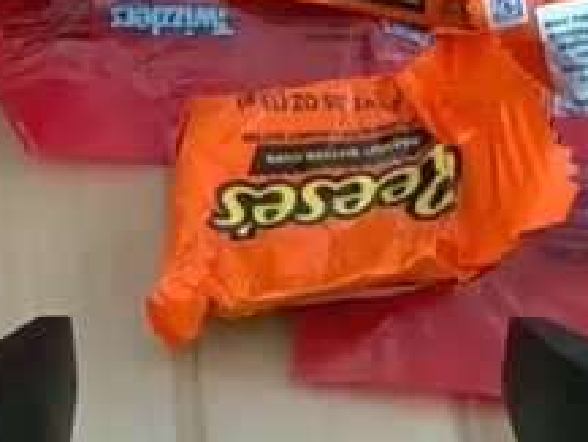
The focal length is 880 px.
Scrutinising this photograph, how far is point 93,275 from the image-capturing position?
159mm

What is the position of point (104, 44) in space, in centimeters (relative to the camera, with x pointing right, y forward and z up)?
(-3.9, 17.7, 3.6)

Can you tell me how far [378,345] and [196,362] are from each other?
0.032m

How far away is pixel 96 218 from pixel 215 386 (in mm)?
40

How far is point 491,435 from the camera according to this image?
0.152 metres

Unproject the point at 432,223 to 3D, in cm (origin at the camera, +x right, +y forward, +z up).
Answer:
(2.2, 14.6, 0.0)

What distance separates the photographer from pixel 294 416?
149 mm

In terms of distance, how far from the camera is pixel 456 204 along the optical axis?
14.8 centimetres

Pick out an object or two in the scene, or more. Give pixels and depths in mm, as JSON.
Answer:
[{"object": "orange packet", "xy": [353, 210], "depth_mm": 152}]

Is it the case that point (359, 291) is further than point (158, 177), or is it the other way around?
point (158, 177)

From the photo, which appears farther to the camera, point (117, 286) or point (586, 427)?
point (117, 286)

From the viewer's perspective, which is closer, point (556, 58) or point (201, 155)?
point (201, 155)

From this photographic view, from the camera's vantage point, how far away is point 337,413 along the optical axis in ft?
0.494

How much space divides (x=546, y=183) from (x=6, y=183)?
0.322 feet

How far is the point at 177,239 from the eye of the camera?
5.84 inches

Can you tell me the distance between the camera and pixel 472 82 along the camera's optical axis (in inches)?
6.25

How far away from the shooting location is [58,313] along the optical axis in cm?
15.4

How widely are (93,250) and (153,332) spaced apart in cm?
2.4
